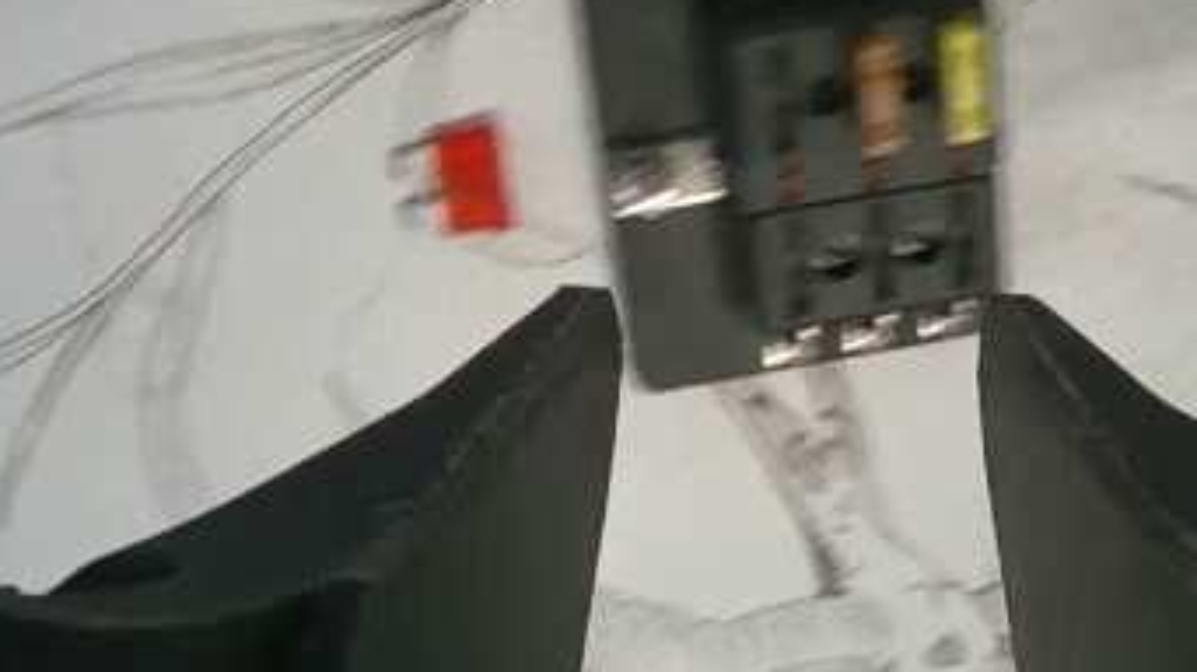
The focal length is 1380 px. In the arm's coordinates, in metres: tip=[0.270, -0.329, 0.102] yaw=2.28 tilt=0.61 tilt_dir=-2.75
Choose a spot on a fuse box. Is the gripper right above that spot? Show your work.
Fuse box: pixel (792, 75)
Going straight down, the gripper lands at: (651, 95)
Offset right in the picture ≈ 0.021 m
Offset up in the picture ≈ 0.007 m
Picture right, in the arm's axes = (cos(yaw), sin(yaw)) = (cos(2.28), sin(2.28)) = (-0.651, 0.759)
Picture up, in the arm's axes = (-sin(yaw), cos(yaw)) = (-0.759, -0.651)
Move = offset right × picture right + offset up × picture up = 0.021 × (-0.651, 0.759) + 0.007 × (-0.759, -0.651) = (-0.019, 0.011) m
Target = tip + move = (0.270, -0.329) + (-0.019, 0.011) = (0.251, -0.318) m
Length of the move = √((-0.019)² + 0.011²) = 0.022 m
Lined up (within 0.02 m)? 0.022 ≥ 0.02, so no
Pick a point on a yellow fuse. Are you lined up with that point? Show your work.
Yellow fuse: pixel (964, 85)
Going straight down, the gripper lands at: (651, 95)
Offset right in the picture ≈ 0.051 m
Offset up in the picture ≈ 0.004 m
Picture right, in the arm's axes = (cos(yaw), sin(yaw)) = (cos(2.28), sin(2.28)) = (-0.651, 0.759)
Picture up, in the arm's axes = (-sin(yaw), cos(yaw)) = (-0.759, -0.651)
Move = offset right × picture right + offset up × picture up = 0.051 × (-0.651, 0.759) + 0.004 × (-0.759, -0.651) = (-0.036, 0.036) m
Target = tip + move = (0.270, -0.329) + (-0.036, 0.036) = (0.234, -0.293) m
Length of the move = √((-0.036)² + 0.036²) = 0.051 m
Lined up (within 0.02 m)? 0.051 ≥ 0.02, so no
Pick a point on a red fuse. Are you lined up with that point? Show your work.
Red fuse: pixel (449, 162)
Going straight down, the gripper lands at: (651, 95)
Offset right in the picture ≈ -0.035 m
Offset up in the picture ≈ -0.011 m
Picture right, in the arm's axes = (cos(yaw), sin(yaw)) = (cos(2.28), sin(2.28)) = (-0.651, 0.759)
Picture up, in the arm's axes = (-sin(yaw), cos(yaw)) = (-0.759, -0.651)
Move = offset right × picture right + offset up × picture up = -0.035 × (-0.651, 0.759) + (-0.011) × (-0.759, -0.651) = (0.031, -0.019) m
Target = tip + move = (0.270, -0.329) + (0.031, -0.019) = (0.301, -0.348) m
Length of the move = √(0.031² + (-0.019)²) = 0.036 m
Lined up (within 0.02 m)? 0.036 ≥ 0.02, so no
